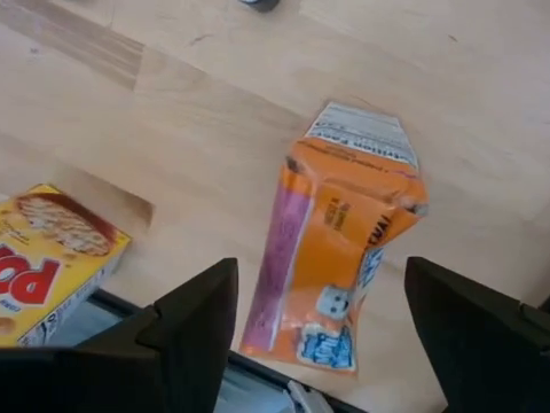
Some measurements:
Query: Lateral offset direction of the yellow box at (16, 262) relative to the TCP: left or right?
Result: left
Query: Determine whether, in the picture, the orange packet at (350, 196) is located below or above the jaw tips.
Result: above
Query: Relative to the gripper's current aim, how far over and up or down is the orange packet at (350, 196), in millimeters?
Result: right 5 mm, then up 27 mm
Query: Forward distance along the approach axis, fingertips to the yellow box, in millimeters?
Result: 81 mm
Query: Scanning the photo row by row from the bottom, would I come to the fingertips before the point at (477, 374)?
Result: no
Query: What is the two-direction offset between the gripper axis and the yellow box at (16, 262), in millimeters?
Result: left 157 mm, then down 40 mm
